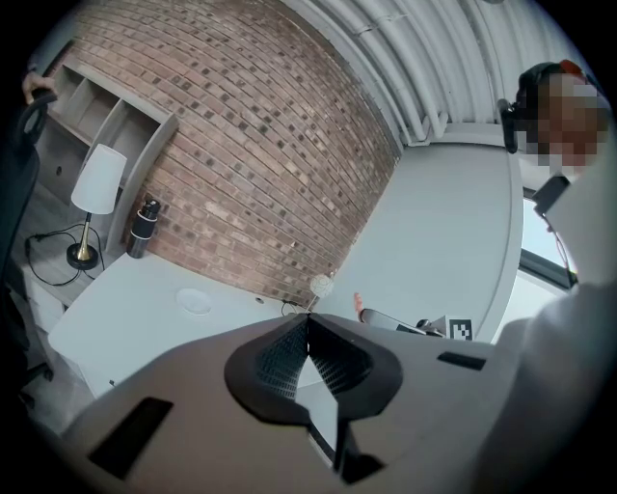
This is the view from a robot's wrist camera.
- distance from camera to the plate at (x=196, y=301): 493 mm
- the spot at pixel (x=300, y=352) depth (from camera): 94 mm
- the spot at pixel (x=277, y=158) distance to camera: 705 mm
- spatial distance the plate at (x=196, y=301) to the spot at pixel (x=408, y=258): 1309 mm
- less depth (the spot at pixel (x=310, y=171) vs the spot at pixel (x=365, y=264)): the spot at pixel (x=310, y=171)
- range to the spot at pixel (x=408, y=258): 966 mm
